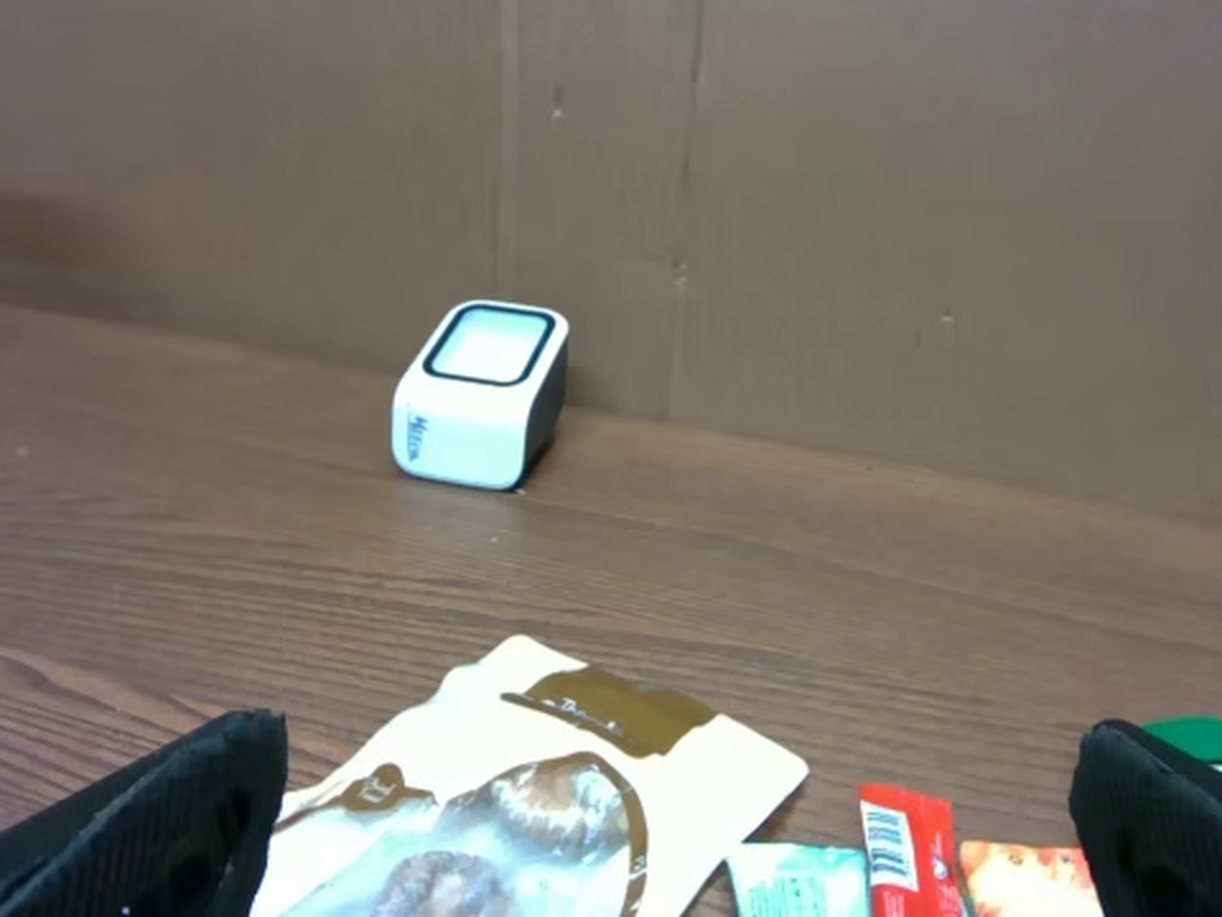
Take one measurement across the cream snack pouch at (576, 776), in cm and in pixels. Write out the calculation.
True size ≈ 17.7 cm
Edge pixels: (332, 776), (803, 776)
Size in the image = 803 − 332 = 471 px
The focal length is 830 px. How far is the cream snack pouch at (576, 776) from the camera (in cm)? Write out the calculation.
Distance from the camera = focal length × true size / size in the image = 830 × 17.7 / 471 = 31.2 cm
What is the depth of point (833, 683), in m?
0.386
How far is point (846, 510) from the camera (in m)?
0.541
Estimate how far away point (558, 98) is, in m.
0.581
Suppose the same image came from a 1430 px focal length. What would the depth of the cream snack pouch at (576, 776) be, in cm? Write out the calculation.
Distance from the camera = focal length × true size / size in the image = 1430 × 17.7 / 471 = 53.7 cm
